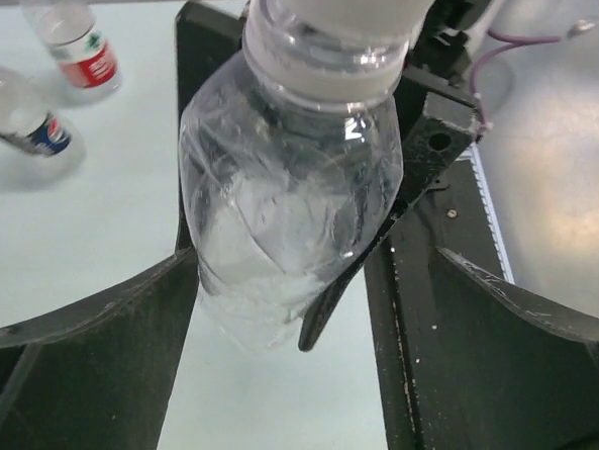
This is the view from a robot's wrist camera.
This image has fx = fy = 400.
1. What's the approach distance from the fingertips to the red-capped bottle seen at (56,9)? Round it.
That'd be 0.33 metres.
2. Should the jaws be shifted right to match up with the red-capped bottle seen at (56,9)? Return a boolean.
False
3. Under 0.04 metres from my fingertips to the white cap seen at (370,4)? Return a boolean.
False
